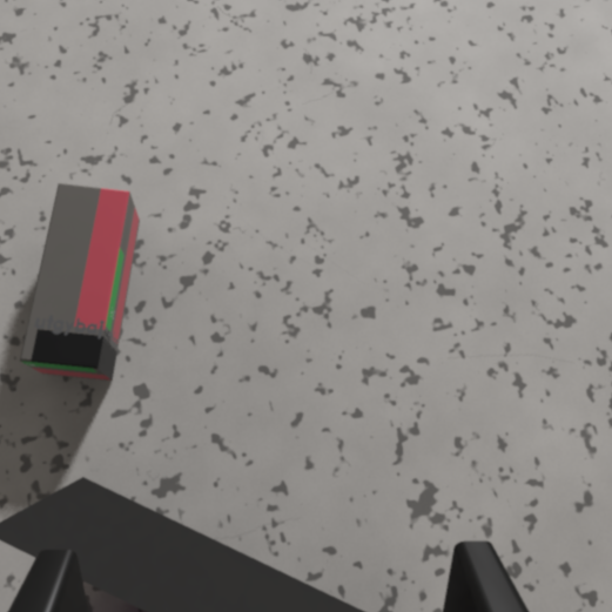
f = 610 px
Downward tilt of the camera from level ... 73°
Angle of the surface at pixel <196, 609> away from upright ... 11°
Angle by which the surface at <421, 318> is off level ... 0°
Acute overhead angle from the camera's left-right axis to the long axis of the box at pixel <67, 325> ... 86°
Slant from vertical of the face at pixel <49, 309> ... 90°
